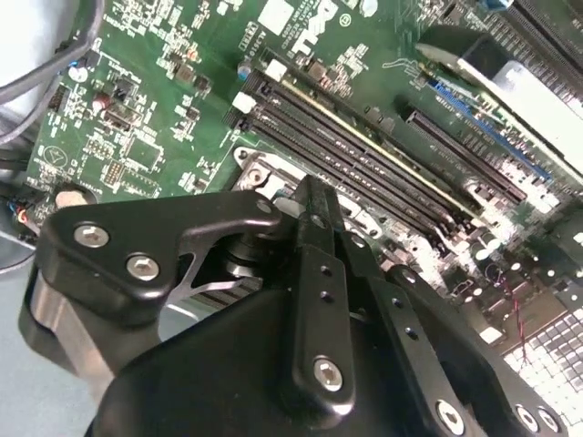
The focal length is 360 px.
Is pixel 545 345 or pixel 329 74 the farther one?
pixel 545 345

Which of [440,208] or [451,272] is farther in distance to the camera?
[451,272]

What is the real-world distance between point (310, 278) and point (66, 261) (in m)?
0.050

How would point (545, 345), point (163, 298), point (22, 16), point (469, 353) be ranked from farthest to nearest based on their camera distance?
point (545, 345) > point (22, 16) > point (469, 353) > point (163, 298)

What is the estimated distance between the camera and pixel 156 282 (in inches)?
2.69

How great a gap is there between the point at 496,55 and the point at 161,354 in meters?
0.124

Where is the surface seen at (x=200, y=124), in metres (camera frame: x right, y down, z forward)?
(-0.047, -0.049, 0.190)

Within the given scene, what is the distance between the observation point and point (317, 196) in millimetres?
143

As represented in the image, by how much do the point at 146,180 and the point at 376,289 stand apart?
15.9 cm

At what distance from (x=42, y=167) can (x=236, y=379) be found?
0.653 feet

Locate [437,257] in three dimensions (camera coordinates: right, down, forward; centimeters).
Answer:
(9.9, 2.7, 24.0)

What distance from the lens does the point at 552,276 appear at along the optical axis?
0.770 ft

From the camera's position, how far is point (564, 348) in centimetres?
21.2

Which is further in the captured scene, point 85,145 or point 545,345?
point 545,345

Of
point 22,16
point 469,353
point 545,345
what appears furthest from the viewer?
point 545,345

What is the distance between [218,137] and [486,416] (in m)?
0.166

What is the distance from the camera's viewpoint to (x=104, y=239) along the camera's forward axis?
71 mm

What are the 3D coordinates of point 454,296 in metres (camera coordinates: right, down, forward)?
(0.118, 0.057, 0.257)

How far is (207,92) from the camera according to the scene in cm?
18.2

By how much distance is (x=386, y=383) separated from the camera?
7.5 centimetres

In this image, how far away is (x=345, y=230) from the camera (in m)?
0.129

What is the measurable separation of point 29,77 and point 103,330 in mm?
124

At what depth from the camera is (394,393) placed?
0.235 feet
